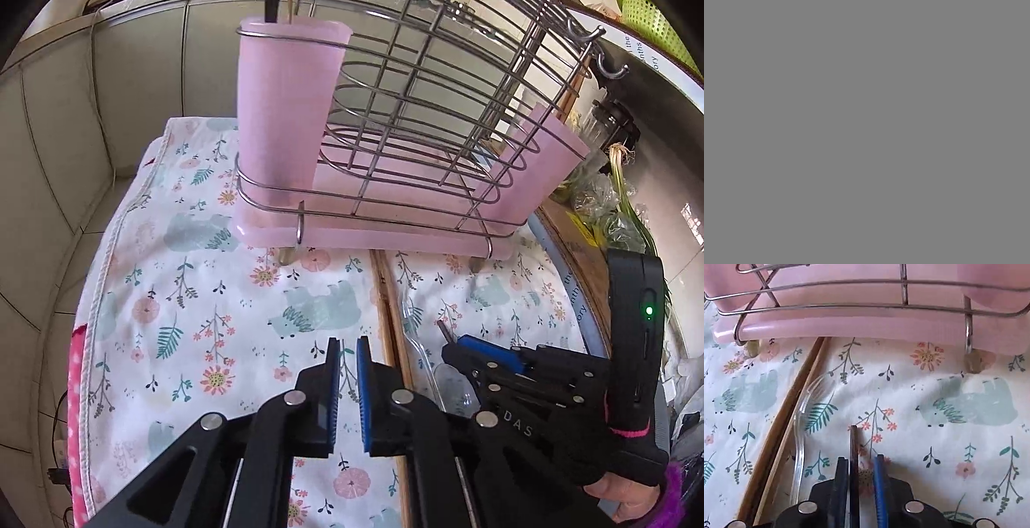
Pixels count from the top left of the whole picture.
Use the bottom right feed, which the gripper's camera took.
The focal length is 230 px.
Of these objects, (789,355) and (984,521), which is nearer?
(984,521)

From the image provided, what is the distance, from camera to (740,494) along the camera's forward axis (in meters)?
0.13

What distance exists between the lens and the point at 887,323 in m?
0.14

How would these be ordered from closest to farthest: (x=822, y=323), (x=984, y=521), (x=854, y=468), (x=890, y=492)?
(x=984, y=521), (x=890, y=492), (x=854, y=468), (x=822, y=323)

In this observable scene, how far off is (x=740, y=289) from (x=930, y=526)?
20.4 cm

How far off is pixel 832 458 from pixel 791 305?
0.370 feet

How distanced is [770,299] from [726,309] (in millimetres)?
57

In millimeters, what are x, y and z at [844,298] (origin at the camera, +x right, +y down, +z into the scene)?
(-15, -66, 147)

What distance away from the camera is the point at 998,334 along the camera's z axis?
12.2cm

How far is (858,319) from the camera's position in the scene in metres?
0.14

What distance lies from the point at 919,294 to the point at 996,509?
0.14 meters

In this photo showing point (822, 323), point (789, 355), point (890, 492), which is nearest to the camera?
point (890, 492)

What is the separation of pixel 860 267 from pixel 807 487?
16.2 centimetres

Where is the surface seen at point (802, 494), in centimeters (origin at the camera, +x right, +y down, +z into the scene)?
(-3.8, 5.8, 12.5)

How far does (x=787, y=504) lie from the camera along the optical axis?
122 millimetres

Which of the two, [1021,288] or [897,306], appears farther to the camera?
[897,306]

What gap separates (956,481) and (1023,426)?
56 mm

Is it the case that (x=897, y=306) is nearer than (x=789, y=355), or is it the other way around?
(x=897, y=306)

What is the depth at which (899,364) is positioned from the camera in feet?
0.51

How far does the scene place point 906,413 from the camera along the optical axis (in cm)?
13.8

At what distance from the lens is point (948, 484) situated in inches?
4.55

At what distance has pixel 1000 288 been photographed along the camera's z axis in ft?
0.34

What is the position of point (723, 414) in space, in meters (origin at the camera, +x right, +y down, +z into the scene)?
(-0.118, 0.014, 0.165)
